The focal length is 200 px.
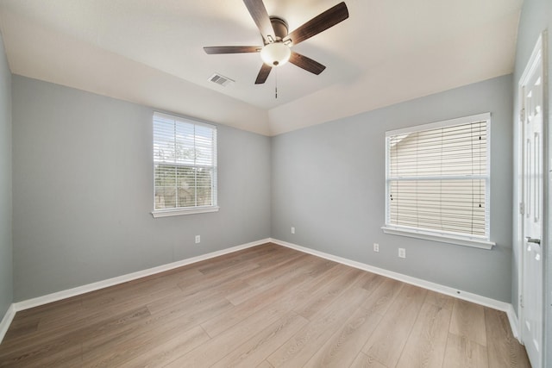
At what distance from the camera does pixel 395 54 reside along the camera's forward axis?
7.24 ft

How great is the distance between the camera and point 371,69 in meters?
2.50

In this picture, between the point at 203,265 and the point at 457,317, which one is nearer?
the point at 457,317

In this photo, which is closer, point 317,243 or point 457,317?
point 457,317

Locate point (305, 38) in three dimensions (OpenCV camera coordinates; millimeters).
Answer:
(240, -1177, 1617)

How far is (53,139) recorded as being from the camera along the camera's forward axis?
2.27m

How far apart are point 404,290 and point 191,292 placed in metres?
2.64

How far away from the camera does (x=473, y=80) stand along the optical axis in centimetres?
222

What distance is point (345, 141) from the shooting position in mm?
3344

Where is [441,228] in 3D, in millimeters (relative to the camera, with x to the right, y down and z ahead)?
(2066, 561, 2506)

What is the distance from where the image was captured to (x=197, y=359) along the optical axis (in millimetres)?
1504

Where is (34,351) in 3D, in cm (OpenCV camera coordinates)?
(-191, 132, 158)

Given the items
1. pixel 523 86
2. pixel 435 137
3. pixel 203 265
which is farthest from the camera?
pixel 203 265

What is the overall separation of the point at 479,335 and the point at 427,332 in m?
0.42

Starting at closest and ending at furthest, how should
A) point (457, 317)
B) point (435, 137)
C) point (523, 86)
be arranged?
point (523, 86) → point (457, 317) → point (435, 137)

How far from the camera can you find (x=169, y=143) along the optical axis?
3160 millimetres

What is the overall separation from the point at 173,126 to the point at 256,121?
5.07 ft

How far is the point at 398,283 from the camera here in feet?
8.75

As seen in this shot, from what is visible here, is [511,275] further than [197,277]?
No

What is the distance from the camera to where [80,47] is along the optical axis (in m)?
2.04

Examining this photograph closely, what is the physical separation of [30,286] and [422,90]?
502 centimetres

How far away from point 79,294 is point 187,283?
1.19m

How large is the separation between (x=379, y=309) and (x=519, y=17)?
292 cm
